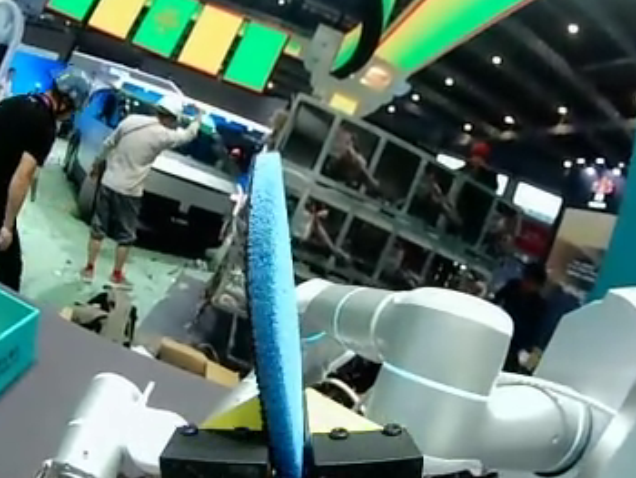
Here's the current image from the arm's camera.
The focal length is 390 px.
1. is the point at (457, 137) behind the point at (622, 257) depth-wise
Yep.
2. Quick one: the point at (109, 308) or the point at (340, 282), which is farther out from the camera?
The point at (340, 282).
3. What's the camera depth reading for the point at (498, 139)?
Approx. 6.30 m.
